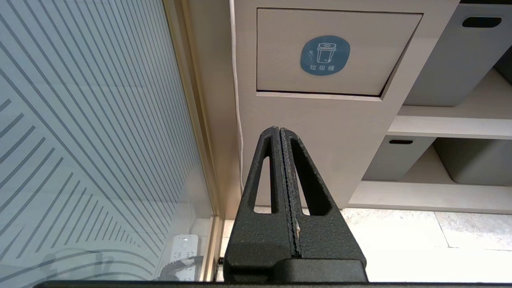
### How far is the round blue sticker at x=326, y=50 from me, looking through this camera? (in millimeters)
Approximately 514 millimeters

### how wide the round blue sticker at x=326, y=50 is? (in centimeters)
Approximately 9.5 centimeters

